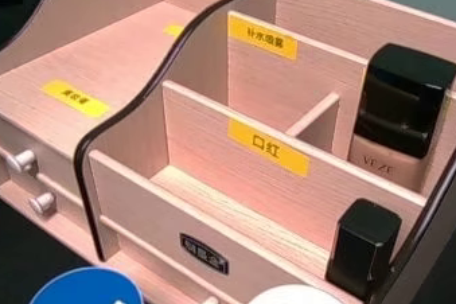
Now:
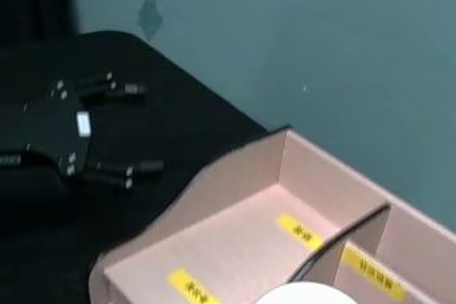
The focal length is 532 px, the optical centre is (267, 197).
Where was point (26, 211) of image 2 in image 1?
out of view
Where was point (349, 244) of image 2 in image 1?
[232, 13]
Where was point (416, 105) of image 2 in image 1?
out of view
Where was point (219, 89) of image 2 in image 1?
out of view
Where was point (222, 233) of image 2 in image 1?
[102, 46]
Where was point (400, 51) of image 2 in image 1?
out of view
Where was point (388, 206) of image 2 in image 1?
out of view
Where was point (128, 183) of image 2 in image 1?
out of view
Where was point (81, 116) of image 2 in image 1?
out of view
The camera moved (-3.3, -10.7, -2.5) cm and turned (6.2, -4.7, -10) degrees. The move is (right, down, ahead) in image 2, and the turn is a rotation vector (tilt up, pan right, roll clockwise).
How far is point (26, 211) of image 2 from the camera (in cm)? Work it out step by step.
Same point in image 1: out of view, so can't triangulate
Depth ≈ 51.6 cm
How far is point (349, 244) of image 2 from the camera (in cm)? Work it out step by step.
Same point in image 1: (232, 13)
Lens distortion: small
Without the rotation = (232, 13) rotated by (-6.2, 4.7, 10) degrees = (302, 76)
Disparity in y = 76 − 244 = -168 px
Pixels from centre = 76 − 197 = -121 px
Depth = (focal length × move down − pixels from centre × move ahead) ÷ disparity = (532 × (-10.7) − (-121) × (-2.5)) ÷ (-168) = (-5692.4 − 302.5) ÷ (-168) = -5994.9 ÷ (-168) = 35.7 cm
